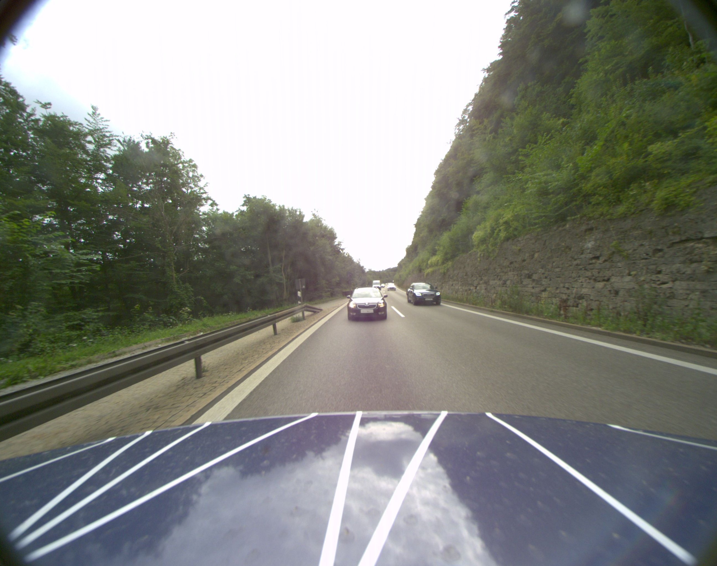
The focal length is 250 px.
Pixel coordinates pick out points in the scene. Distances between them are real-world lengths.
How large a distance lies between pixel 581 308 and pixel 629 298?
1566 millimetres

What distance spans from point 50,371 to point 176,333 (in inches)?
196

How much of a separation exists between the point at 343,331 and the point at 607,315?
27.2 feet

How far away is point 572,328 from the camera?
7.76m

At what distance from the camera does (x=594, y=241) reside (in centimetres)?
871

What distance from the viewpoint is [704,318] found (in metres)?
5.53

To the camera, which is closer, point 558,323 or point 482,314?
point 558,323

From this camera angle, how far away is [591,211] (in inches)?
354

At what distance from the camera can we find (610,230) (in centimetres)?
820

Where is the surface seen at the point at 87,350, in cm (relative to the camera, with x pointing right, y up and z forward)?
(-1044, -249, 966)

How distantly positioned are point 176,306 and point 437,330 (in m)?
17.1

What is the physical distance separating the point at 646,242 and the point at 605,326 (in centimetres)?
258

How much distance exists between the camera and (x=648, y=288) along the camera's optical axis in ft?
22.1

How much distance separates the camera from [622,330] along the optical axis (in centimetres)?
658

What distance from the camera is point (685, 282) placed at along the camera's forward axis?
601 cm

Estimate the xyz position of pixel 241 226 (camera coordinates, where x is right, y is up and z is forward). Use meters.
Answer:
(-10.90, 5.46, 23.16)

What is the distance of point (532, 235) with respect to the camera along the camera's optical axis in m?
12.2

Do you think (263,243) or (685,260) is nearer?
(685,260)

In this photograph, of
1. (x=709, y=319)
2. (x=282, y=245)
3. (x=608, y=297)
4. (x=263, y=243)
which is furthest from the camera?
(x=282, y=245)

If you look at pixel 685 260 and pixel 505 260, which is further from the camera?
pixel 505 260

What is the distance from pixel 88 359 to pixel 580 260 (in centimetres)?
1692

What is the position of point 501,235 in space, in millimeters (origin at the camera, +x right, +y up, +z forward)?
(8464, 3019, 15041)

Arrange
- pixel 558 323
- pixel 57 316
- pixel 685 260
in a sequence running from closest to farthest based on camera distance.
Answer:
pixel 685 260 < pixel 558 323 < pixel 57 316
